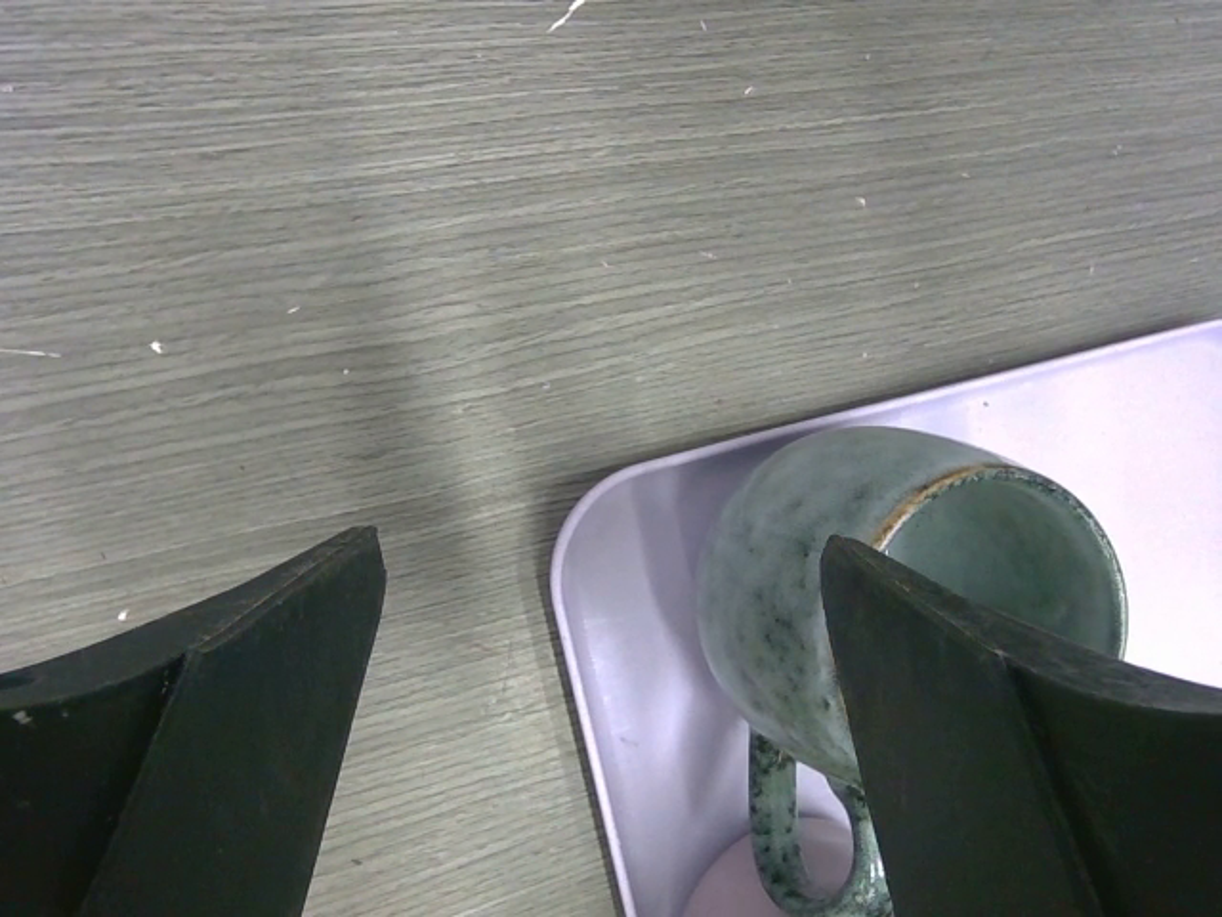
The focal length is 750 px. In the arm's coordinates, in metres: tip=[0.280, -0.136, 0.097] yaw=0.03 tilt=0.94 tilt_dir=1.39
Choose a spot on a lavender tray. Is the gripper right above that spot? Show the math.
Lavender tray: pixel (1117, 421)
Going straight down, the gripper lands at: (528, 524)
Gap right in the image ≈ 0.228 m
Gap up in the image ≈ 0.038 m
Image right, in the arm's axes = (cos(yaw), sin(yaw)) = (cos(0.03), sin(0.03)) = (1.000, 0.030)
Image up, in the arm's axes = (-sin(yaw), cos(yaw)) = (-0.030, 1.000)
Move = gap right × image right + gap up × image up = 0.228 × (1.000, 0.030) + 0.038 × (-0.030, 1.000) = (0.227, 0.045) m
New position = tip + move = (0.280, -0.136) + (0.227, 0.045) = (0.507, -0.091) m
Distance to move = √(0.227² + 0.045²) = 0.231 m
Lined up (within 0.02 m)? 0.231 ≥ 0.02, so no
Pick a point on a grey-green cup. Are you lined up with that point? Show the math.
Grey-green cup: pixel (974, 520)
Going straight down, the gripper lands at: (528, 524)
Gap right in the image ≈ 0.116 m
Gap up in the image ≈ 0.004 m
Image right, in the arm's axes = (cos(yaw), sin(yaw)) = (cos(0.03), sin(0.03)) = (1.000, 0.030)
Image up, in the arm's axes = (-sin(yaw), cos(yaw)) = (-0.030, 1.000)
Move = gap right × image right + gap up × image up = 0.116 × (1.000, 0.030) + 0.004 × (-0.030, 1.000) = (0.116, 0.007) m
New position = tip + move = (0.280, -0.136) + (0.116, 0.007) = (0.396, -0.129) m
Distance to move = √(0.116² + 0.007²) = 0.116 m
Lined up (within 0.02 m)? 0.116 ≥ 0.02, so no
